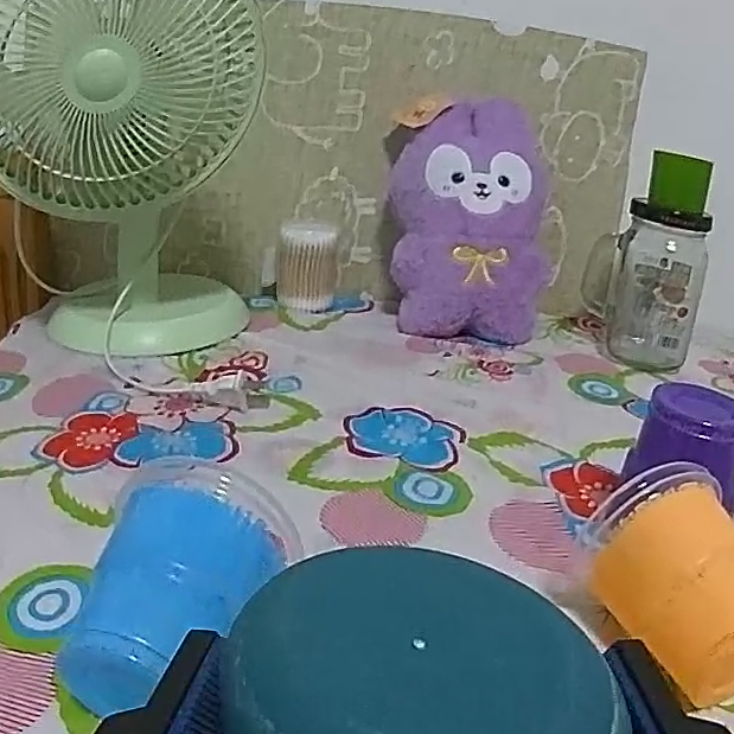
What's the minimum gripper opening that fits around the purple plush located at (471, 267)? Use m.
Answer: 0.12 m
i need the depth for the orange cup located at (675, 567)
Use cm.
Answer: 26 cm
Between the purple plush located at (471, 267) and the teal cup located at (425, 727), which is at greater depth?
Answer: the purple plush
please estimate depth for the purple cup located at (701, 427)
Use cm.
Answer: 32 cm
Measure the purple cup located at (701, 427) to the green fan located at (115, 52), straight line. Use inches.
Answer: 16 in
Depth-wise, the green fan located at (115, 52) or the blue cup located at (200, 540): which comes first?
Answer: the blue cup
